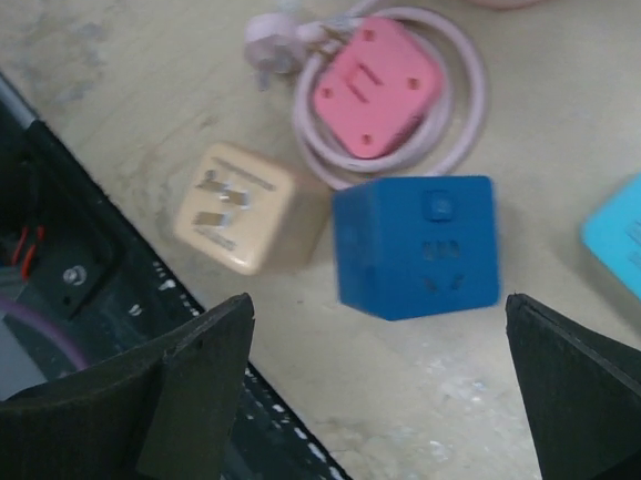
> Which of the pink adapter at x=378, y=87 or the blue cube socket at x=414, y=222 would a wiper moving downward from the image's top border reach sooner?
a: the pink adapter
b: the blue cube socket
a
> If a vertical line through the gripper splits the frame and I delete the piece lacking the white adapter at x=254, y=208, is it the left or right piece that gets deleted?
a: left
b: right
b
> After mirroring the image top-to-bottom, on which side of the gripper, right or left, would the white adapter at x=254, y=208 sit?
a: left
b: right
a
